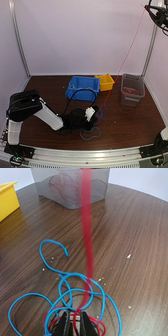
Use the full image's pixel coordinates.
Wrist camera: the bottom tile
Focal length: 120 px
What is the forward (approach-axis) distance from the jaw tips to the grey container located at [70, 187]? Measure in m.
0.187 m
